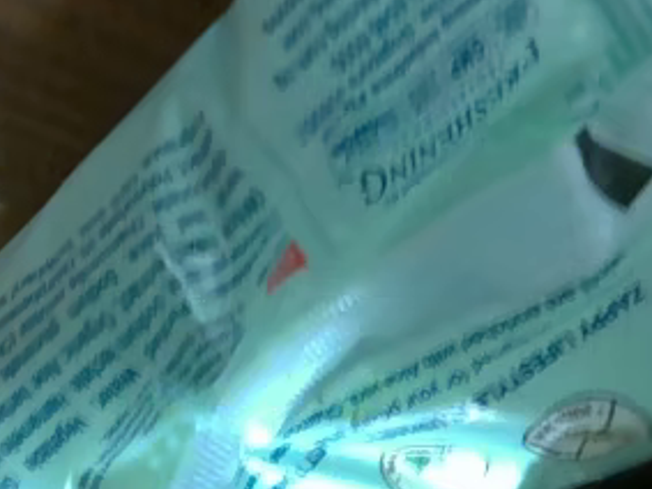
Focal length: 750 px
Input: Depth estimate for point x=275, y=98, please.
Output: 7.1 centimetres.
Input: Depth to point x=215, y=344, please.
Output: It's 6.6 centimetres away.
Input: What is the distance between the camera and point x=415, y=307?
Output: Estimated at 6.9 centimetres.
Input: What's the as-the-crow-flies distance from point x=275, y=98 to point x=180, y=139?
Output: It's about 1.0 centimetres.
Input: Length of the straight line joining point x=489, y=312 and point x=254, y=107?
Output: That's roughly 2.9 centimetres.
